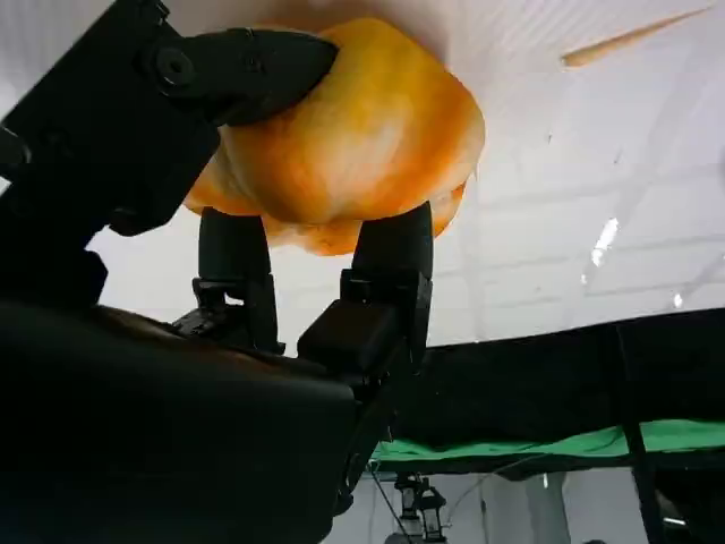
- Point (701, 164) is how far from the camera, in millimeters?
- Around 207 millimeters.
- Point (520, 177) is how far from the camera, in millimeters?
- Around 208 millimeters.
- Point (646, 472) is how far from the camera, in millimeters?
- Around 659 millimeters.
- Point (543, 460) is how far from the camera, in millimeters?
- Around 928 millimeters.
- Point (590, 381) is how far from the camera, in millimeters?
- Around 706 millimeters.
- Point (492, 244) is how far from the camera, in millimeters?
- Around 268 millimeters.
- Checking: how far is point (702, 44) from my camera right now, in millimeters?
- Around 147 millimeters.
